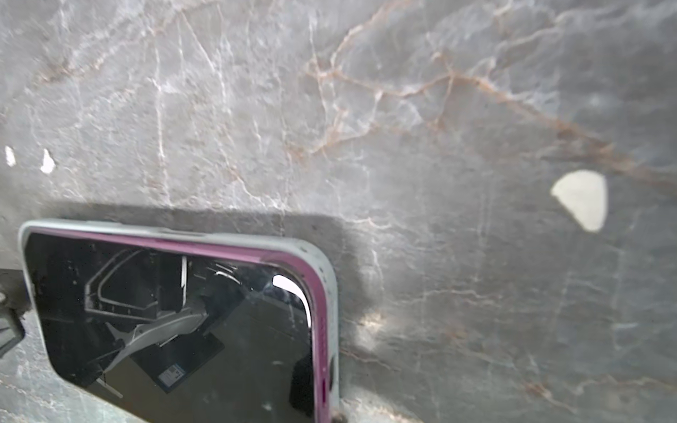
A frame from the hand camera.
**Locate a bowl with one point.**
not in view

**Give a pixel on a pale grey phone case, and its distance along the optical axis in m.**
(327, 271), 0.103 m

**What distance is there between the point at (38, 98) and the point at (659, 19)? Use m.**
0.195 m

